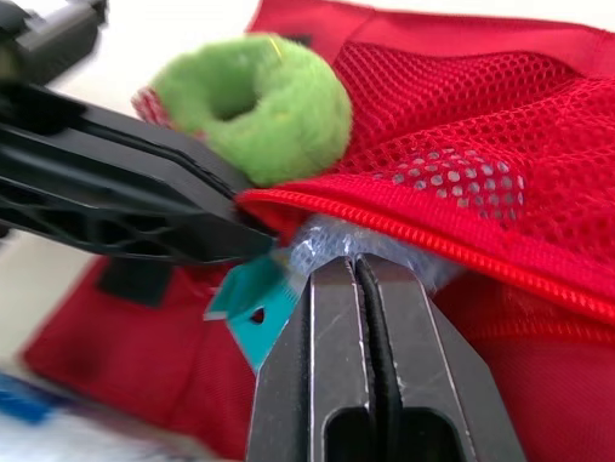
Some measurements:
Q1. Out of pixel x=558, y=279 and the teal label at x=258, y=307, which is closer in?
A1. pixel x=558, y=279

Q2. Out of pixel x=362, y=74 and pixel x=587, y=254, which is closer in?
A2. pixel x=587, y=254

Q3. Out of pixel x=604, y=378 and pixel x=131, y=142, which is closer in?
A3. pixel x=604, y=378

